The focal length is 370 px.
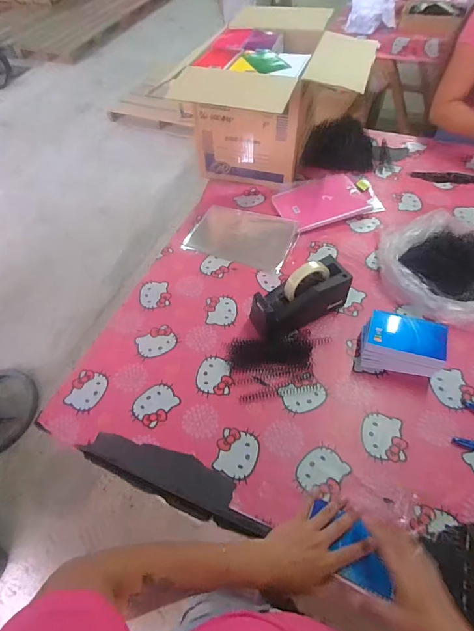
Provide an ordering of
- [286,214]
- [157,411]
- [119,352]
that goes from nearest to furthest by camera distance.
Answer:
[157,411], [119,352], [286,214]

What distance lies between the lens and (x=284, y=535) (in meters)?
0.524

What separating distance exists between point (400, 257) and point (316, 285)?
0.239 m

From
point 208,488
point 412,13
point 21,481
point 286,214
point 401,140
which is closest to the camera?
point 208,488

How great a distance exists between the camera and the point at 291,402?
68.9 cm

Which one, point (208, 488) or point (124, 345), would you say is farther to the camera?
point (124, 345)

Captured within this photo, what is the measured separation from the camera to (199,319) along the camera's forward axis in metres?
0.815

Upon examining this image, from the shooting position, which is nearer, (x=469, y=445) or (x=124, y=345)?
(x=469, y=445)

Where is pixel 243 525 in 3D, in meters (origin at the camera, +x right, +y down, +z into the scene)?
(0.010, 0.333, 0.580)

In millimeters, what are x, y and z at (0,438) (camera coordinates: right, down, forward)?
(-1109, 579, 1719)

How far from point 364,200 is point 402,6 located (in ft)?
5.242

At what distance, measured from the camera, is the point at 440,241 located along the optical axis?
2.677 feet

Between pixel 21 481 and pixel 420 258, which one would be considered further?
pixel 21 481

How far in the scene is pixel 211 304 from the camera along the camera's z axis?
837 millimetres

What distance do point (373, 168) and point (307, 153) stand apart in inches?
8.14

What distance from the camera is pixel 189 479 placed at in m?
0.625

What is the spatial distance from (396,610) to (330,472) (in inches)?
7.74

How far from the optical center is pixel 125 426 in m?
0.677

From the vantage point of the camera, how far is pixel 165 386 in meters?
0.726

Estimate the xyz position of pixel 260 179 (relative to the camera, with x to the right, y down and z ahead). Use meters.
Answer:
(0.068, -0.402, 1.085)

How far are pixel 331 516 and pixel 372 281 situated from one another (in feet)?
1.707

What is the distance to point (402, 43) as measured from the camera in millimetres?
1914

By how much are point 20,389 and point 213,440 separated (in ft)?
5.119
